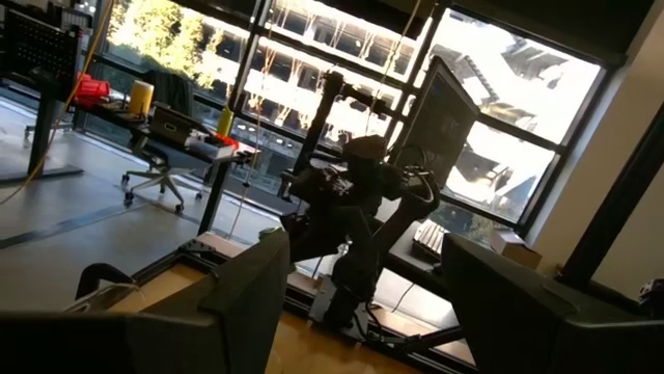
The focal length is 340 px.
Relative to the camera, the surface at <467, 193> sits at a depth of 3400 mm.
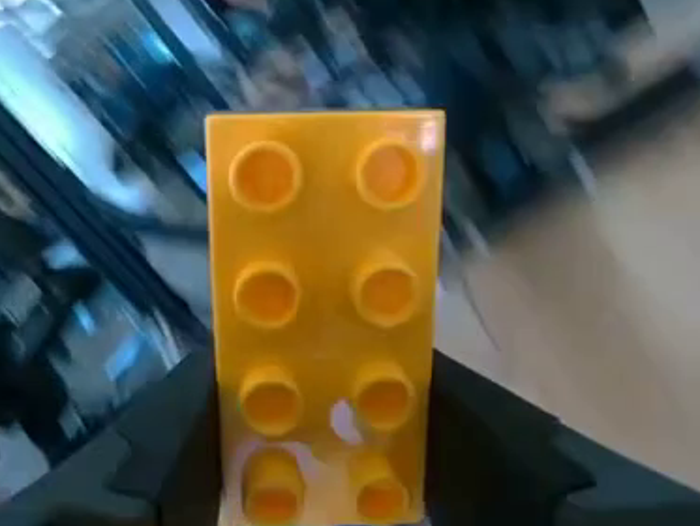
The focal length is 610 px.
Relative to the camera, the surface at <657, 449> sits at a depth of 338 mm.
